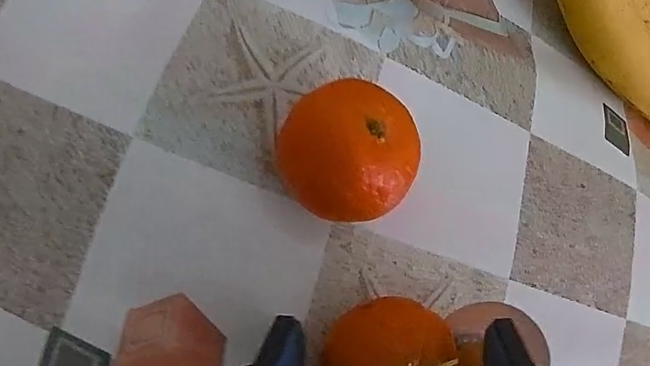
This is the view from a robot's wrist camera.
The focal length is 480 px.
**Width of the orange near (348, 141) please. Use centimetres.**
A gripper closing on the orange near (348, 141) needs an opening of about 4 cm.

